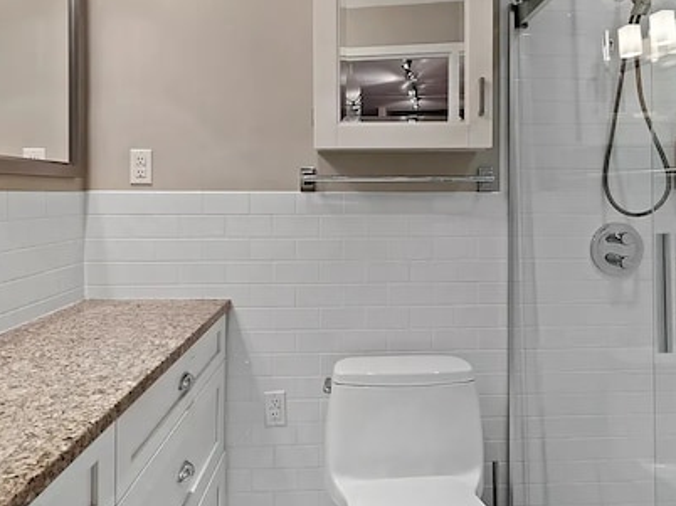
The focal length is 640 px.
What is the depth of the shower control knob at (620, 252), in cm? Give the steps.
Endpoints: (589, 249), (644, 249)
Real size ≈ 13.1 cm
Apparent size = 644 − 589 = 55 px
Depth = focal length × real size / apparent size = 640 × 13.1 / 55 = 152.4 cm
